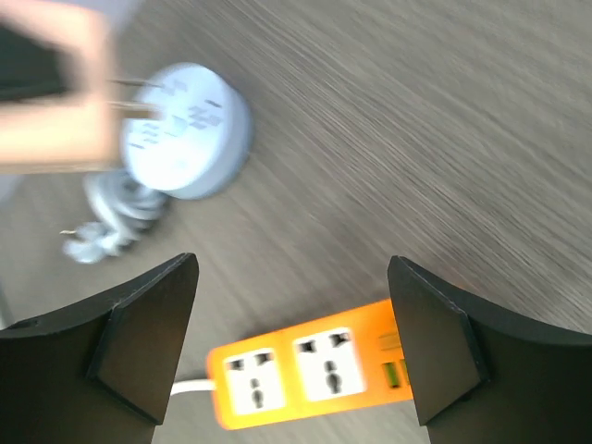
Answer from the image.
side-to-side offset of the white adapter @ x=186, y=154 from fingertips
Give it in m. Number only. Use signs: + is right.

-0.08

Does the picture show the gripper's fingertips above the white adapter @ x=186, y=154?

no

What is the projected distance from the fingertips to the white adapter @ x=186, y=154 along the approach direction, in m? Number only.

0.12

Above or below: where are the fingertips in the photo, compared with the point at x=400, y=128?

below

